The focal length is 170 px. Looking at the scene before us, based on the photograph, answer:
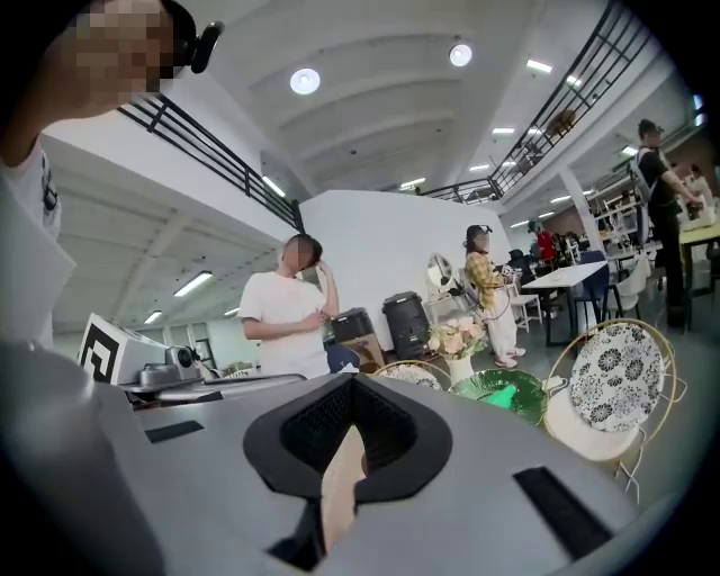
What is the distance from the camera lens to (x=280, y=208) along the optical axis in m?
2.890

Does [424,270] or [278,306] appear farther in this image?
[424,270]

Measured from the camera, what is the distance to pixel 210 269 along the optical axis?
2636 millimetres

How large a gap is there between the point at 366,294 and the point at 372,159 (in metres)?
4.527

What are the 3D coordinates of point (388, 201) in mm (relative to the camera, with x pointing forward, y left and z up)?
(3119, -635, 1733)

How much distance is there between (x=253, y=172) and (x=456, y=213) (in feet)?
12.279

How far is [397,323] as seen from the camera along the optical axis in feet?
7.684

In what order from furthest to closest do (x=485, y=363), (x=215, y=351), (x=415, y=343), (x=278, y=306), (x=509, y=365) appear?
(x=215, y=351), (x=415, y=343), (x=485, y=363), (x=509, y=365), (x=278, y=306)

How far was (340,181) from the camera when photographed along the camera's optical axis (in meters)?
5.186

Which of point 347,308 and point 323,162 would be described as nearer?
point 347,308

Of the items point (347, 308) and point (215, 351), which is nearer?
point (347, 308)

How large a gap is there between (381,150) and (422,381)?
596.4 cm

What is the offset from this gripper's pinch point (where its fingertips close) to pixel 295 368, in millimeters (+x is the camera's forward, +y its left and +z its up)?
(694, 306, -351)

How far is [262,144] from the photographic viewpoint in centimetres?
272.9

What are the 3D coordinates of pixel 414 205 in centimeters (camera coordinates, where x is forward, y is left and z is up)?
(305.8, -114.1, 165.9)

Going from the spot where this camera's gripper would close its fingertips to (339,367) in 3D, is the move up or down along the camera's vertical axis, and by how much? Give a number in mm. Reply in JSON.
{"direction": "down", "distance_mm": 636}

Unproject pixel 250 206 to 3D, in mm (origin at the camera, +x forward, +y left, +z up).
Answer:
(1830, 1343, 1054)

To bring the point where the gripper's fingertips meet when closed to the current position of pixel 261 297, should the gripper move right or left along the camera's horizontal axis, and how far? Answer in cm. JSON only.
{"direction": "left", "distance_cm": 47.1}

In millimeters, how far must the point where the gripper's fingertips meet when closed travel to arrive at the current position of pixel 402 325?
2352

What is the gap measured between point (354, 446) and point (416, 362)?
1.870ft

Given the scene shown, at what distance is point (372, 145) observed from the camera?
13.514 ft

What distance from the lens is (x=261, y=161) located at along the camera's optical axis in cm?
308.1

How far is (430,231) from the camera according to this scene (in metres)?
2.985

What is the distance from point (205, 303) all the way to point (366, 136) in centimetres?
662.0

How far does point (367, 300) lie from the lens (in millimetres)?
3001

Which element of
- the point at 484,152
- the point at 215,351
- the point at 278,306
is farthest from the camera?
the point at 215,351

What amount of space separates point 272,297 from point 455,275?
3.046 metres
